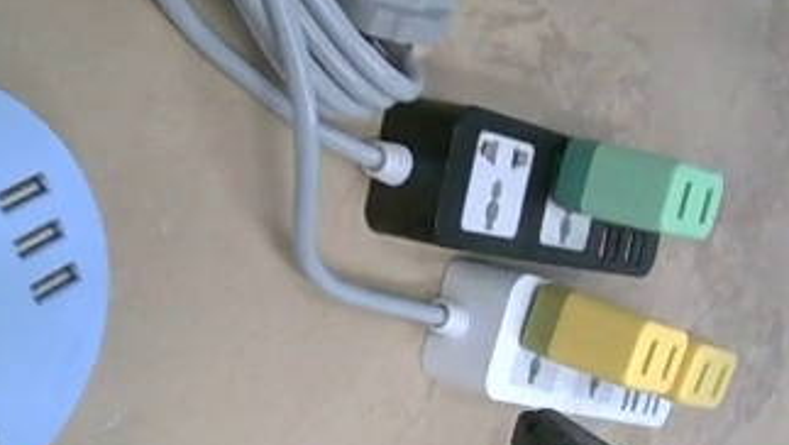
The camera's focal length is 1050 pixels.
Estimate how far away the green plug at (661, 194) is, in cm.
36.7
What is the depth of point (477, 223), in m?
0.360
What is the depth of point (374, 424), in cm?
39.3
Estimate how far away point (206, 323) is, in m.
0.325
